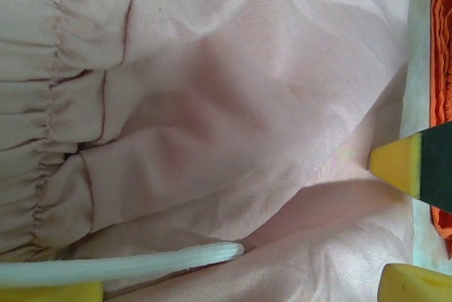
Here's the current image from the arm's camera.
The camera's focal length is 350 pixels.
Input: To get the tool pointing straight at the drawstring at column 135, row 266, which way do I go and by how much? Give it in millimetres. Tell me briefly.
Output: Just 28 millimetres to the left and 3 millimetres up.
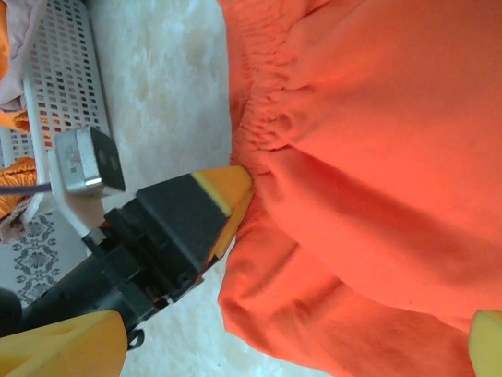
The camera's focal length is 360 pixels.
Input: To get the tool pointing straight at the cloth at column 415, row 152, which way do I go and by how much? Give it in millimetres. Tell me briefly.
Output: Just 54 millimetres to the right and 17 millimetres up.
